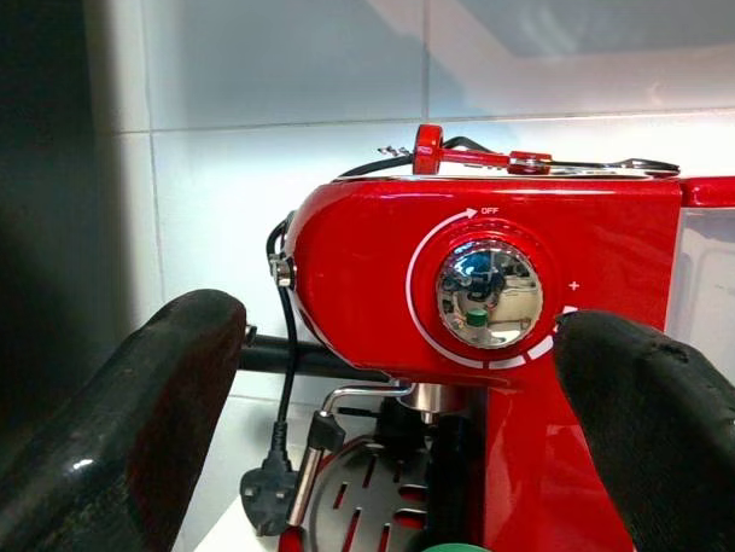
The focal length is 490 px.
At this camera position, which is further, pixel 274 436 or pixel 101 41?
pixel 101 41

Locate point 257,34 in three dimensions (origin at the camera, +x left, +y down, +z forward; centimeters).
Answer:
(10.0, -21.9, 44.2)

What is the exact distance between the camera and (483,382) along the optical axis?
227 mm

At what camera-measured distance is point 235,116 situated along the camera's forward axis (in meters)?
0.462

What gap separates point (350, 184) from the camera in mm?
234

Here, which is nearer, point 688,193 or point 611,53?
point 688,193

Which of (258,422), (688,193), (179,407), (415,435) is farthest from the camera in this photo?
(258,422)

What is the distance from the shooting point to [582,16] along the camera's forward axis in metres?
0.377

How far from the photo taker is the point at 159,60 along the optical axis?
0.471 metres

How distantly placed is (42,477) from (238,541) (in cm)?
37.6

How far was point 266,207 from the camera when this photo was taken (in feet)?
1.545

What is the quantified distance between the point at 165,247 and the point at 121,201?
0.064 m

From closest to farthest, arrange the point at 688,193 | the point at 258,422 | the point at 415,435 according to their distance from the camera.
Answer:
the point at 688,193 → the point at 415,435 → the point at 258,422

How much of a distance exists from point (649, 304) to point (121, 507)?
20.6 cm

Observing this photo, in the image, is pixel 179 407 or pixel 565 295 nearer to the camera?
pixel 179 407

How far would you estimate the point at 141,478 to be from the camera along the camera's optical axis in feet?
0.198

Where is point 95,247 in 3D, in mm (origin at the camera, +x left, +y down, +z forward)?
(258, -28, 461)

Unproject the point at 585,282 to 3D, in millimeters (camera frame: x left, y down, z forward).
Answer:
(-91, 2, 205)

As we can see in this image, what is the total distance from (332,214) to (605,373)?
163 millimetres

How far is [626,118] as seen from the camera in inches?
15.09

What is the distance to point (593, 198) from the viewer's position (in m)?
0.202

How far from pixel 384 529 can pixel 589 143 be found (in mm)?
331

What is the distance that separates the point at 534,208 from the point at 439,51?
0.256 meters
